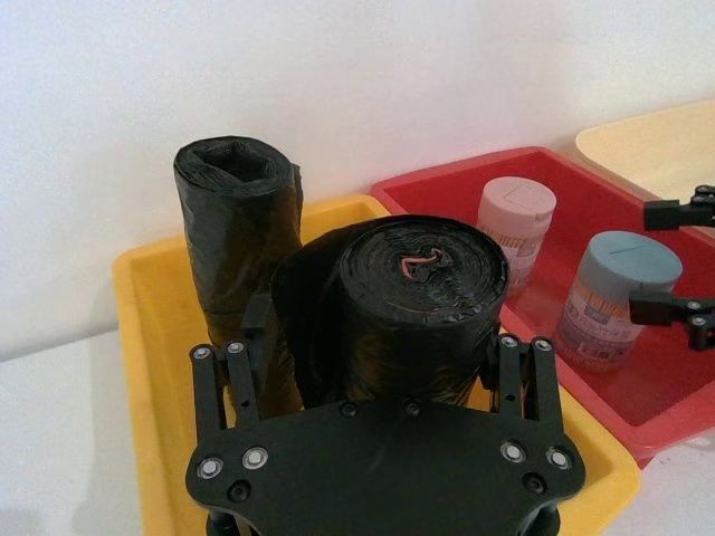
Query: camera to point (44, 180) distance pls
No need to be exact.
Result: Somewhere near 0.23 m.
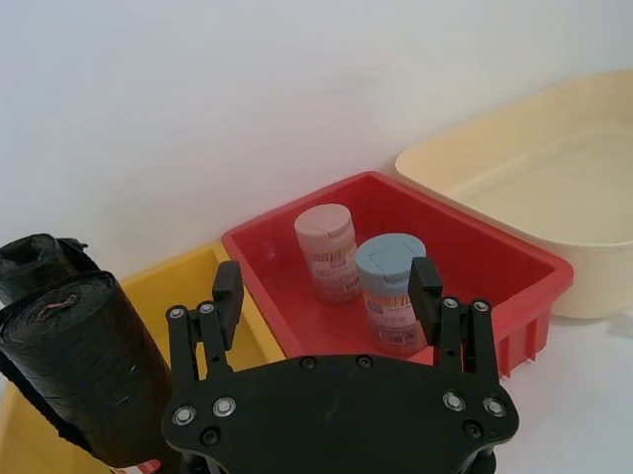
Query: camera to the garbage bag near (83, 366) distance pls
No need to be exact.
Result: Somewhere near 0.16 m.
